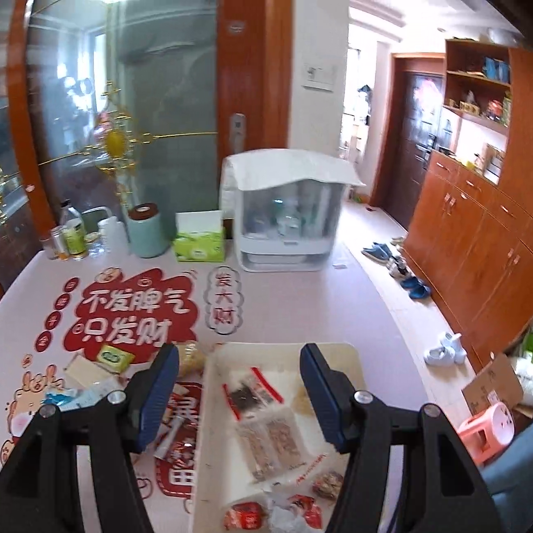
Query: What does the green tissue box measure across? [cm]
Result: roughly 12.8 cm
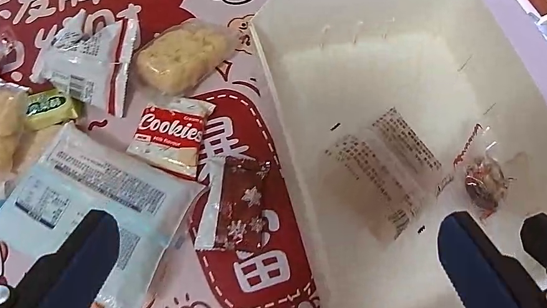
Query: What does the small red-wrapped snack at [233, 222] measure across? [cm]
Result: roughly 4.5 cm
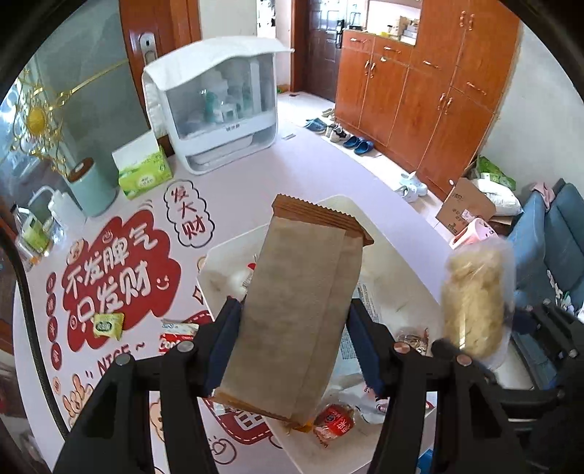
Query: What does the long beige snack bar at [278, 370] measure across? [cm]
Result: roughly 5.2 cm
